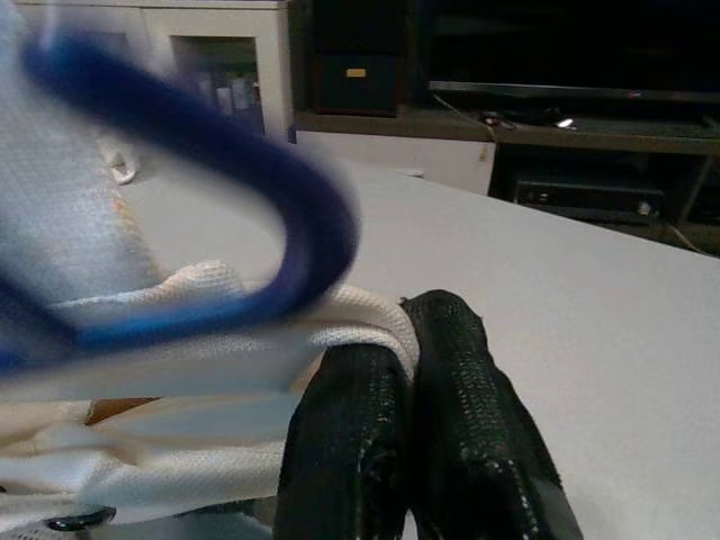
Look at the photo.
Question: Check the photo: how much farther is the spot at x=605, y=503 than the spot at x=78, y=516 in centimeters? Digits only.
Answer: 6.8

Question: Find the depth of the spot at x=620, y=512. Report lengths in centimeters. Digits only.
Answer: 20.1

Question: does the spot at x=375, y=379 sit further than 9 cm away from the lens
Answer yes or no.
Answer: No.

